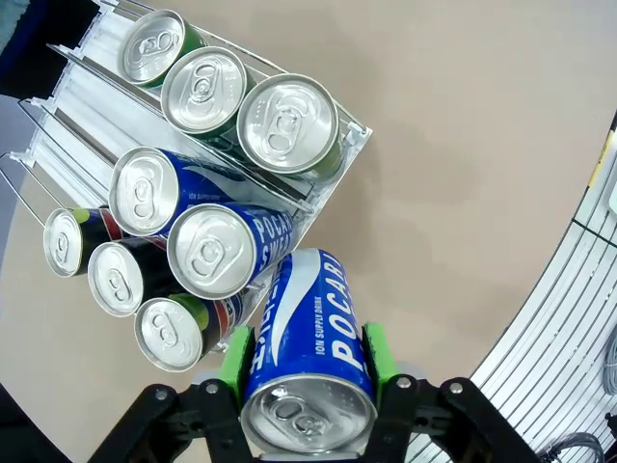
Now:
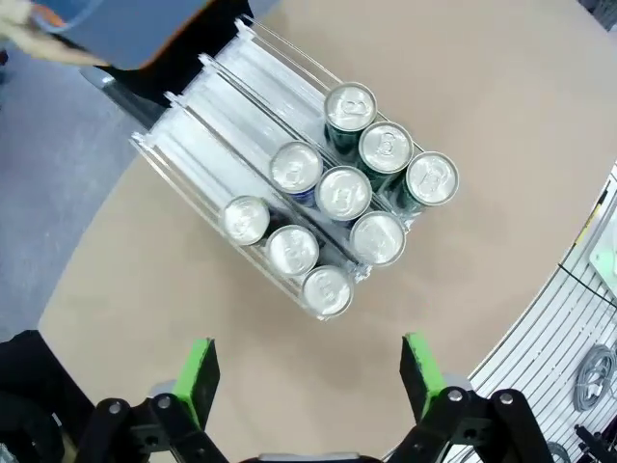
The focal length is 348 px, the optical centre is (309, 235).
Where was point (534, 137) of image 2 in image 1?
[503, 42]
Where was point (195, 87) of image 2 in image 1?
[62, 83]
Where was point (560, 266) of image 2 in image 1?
[572, 220]
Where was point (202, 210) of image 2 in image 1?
hidden
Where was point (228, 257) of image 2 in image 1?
hidden
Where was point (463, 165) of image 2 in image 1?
[397, 97]
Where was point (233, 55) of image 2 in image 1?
[95, 34]
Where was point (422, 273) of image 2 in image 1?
[359, 265]
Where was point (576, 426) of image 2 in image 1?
[607, 414]
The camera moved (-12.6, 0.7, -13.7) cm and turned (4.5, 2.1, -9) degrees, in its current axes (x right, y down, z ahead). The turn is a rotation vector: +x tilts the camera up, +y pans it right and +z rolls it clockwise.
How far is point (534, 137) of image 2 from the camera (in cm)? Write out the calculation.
In image 1: (503, 42)
Lens distortion: too large to triangulate
Estimated depth ≈ 43.2 cm
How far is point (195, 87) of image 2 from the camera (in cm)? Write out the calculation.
In image 1: (62, 83)
Lens distortion: too large to triangulate
Estimated depth ≈ 47.7 cm
